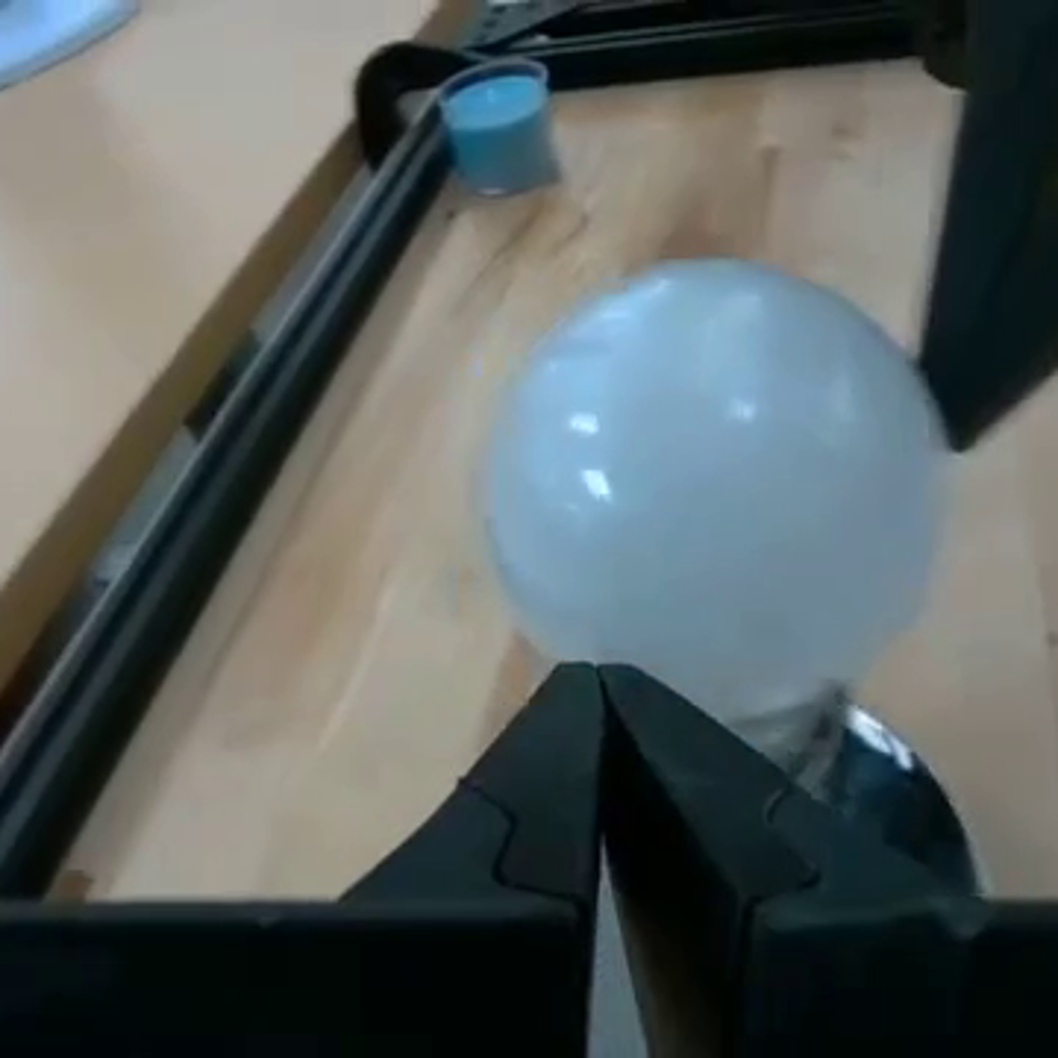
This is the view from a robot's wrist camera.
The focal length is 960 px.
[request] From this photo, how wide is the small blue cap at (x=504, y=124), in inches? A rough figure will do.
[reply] I'd put it at 2 in.
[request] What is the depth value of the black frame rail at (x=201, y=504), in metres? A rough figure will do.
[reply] 0.31 m from the camera.
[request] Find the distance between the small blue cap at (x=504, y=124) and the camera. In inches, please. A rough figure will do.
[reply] The small blue cap at (x=504, y=124) sits about 17 in away.
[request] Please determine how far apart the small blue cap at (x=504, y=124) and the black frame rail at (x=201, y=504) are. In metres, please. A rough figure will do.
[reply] The distance is about 0.23 m.
